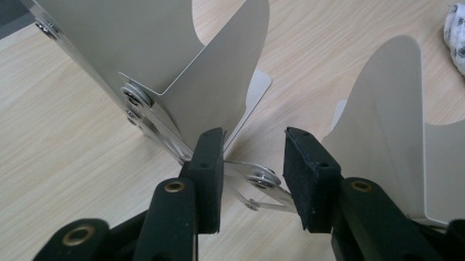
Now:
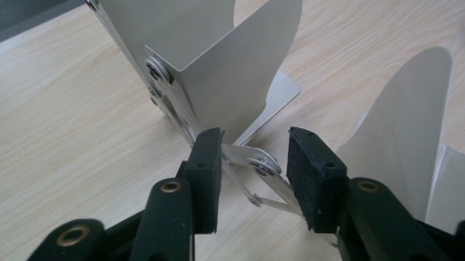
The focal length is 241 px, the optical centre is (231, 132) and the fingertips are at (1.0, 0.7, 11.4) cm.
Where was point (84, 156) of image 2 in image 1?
[55, 177]
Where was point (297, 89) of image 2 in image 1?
[269, 80]
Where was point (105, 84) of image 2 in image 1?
[73, 100]
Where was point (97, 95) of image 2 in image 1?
[65, 112]
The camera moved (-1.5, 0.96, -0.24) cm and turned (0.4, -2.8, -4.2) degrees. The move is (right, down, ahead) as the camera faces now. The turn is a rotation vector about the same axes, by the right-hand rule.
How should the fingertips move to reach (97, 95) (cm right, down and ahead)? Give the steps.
In image 1: (65, 112)
Lens distortion: small, but the shift is too small to rely on once the turn is undone
Depth ≈ 28.1 cm
Right of the camera = (x - centre x) · depth / focal length = (97 - 231) · 28.1 / 241 = -15.6 cm
Down from the camera = (y - centre y) · depth / focal length = (95 - 132) · 28.1 / 241 = -4.3 cm
From the fingertips = (right, down, depth) - fingertips = (-15.6, -4.3, 28.1) - (1.0, 0.7, 11.4) = (-16.6, -5.0, 16.7) cm
If I closed now, would that point be between the fingertips? no
